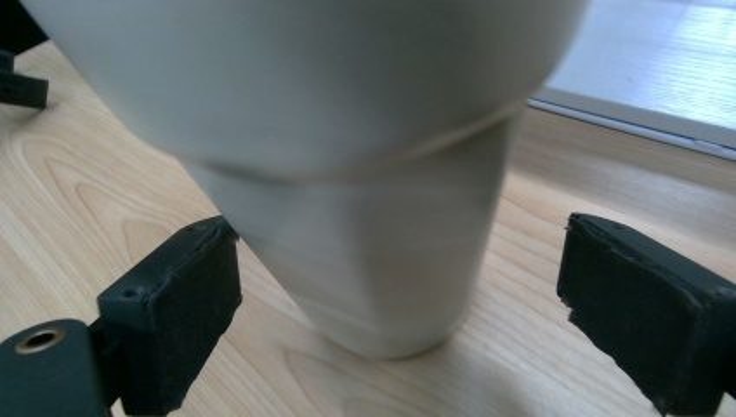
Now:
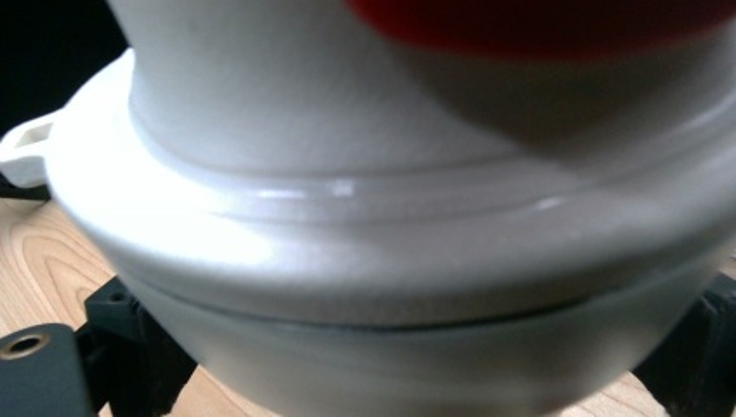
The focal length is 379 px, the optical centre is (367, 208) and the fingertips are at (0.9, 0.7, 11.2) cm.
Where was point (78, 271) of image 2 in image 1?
[77, 170]
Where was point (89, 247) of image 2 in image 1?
[85, 149]
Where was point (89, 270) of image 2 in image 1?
[87, 168]
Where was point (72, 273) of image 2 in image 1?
[70, 171]
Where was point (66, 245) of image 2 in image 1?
[64, 148]
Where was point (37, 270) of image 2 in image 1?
[38, 169]
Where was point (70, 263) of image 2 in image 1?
[68, 163]
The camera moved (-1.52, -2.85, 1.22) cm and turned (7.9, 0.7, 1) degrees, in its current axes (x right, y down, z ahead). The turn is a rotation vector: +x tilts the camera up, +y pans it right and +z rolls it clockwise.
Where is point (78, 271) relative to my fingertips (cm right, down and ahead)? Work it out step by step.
Same point in image 1: (77, 170)
Lens distortion: small
Without the rotation = (77, 170) rotated by (-7.9, -0.7, -1) degrees = (70, 227)
Parallax in y = 227 − 271 = -44 px
Pixels from centre = 227 − 208 = 19 px
Depth = (focal length × move down − pixels from centre × move ahead) / parallax = (379 × (-2.85) − 19 × 1.22) / (-44) = (-1080.15 − 23.18) / (-44) = -1103.33 / (-44) = 25.1 cm
Right of the camera ≈ -19.4 cm
Down from the camera ≈ 4.3 cm
From the fingertips = (right, down, depth) − fingertips = (-19.4, 4.3, 25.1) − (0.9, 0.7, 11.2) = (-20.3, 3.6, 13.9) cm
Between the fingers? no
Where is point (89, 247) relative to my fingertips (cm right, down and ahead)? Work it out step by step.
Same point in image 1: (85, 149)
Lens distortion: small
Without the rotation = (85, 149) rotated by (-7.9, -0.7, -1) degrees = (80, 206)
Parallax in y = 206 − 247 = -41 px
Pixels from centre = 206 − 208 = -2 px
Depth = (focal length × move down − pixels from centre × move ahead) / parallax = (379 × (-2.85) − (-2) × 1.22) / (-41) = (-1080.15 − (-2.44)) / (-41) = -1077.71 / (-41) = 26.3 cm
Right of the camera ≈ -19.5 cm
Down from the camera ≈ 2.8 cm
From the fingertips = (right, down, depth) − fingertips = (-19.5, 2.8, 26.3) − (0.9, 0.7, 11.2) = (-20.4, 2.1, 15.1) cm
Between the fingers? no
